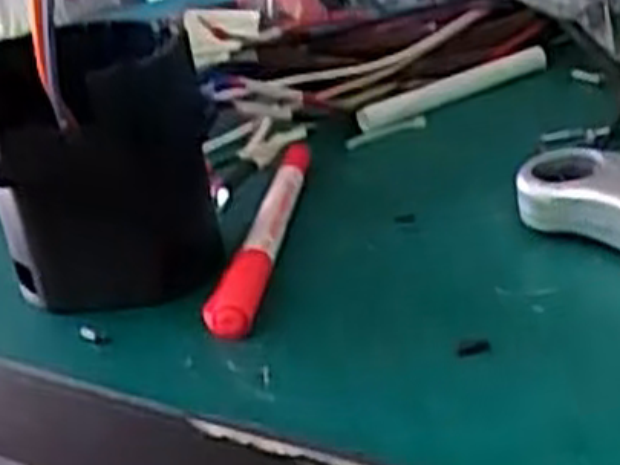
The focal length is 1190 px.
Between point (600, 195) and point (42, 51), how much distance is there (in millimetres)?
166

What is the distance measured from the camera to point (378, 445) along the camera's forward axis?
0.286 meters

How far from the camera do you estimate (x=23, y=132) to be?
36.0 cm

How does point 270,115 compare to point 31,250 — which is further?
point 270,115

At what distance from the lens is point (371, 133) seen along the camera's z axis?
1.652 feet

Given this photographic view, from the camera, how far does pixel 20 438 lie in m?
0.373

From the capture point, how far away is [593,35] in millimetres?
554

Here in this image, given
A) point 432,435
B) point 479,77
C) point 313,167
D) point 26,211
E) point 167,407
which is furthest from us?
point 479,77

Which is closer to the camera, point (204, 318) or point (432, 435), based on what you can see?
point (432, 435)

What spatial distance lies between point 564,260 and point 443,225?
0.055 m

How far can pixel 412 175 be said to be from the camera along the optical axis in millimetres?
466

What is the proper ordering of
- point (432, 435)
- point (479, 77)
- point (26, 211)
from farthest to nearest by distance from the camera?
point (479, 77) → point (26, 211) → point (432, 435)

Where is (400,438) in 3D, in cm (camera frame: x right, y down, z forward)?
(2.2, 5.0, 28.7)

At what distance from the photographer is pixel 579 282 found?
0.358 metres

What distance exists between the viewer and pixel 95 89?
362 millimetres

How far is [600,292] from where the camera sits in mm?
350

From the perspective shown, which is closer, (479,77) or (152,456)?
(152,456)

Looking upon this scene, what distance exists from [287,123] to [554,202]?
0.448 feet

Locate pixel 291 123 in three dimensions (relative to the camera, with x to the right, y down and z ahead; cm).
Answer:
(-0.6, -4.2, 47.8)

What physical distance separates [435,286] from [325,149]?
0.455 ft

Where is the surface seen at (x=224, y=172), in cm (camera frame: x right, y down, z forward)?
(-3.0, -2.1, 44.1)

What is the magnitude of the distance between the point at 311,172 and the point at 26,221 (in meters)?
0.124

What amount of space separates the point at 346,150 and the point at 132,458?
0.190m
